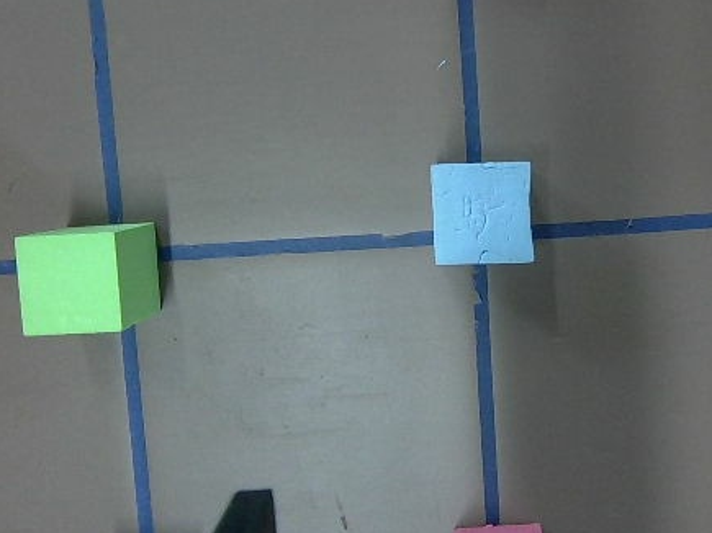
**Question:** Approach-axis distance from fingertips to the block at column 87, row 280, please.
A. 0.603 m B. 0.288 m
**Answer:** B. 0.288 m

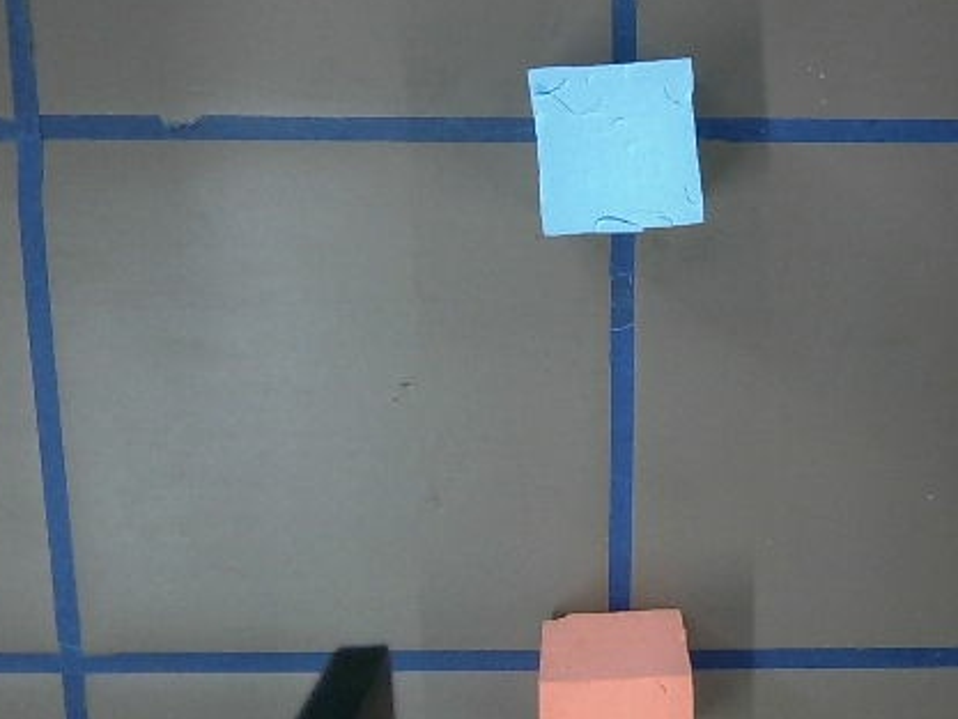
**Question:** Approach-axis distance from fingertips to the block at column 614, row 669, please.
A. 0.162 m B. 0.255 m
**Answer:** B. 0.255 m

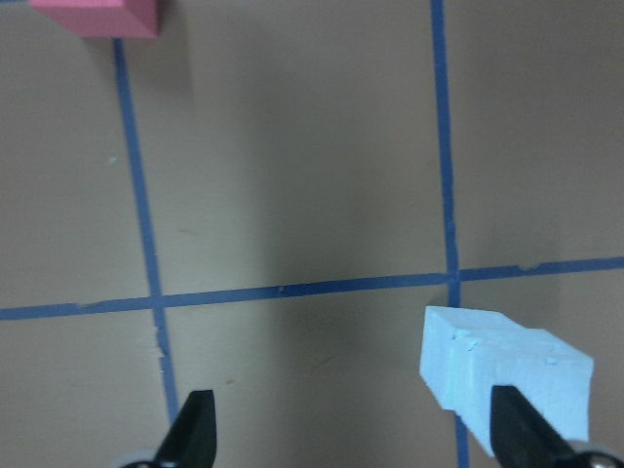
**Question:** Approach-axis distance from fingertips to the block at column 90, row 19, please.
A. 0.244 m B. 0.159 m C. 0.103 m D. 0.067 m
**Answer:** B. 0.159 m

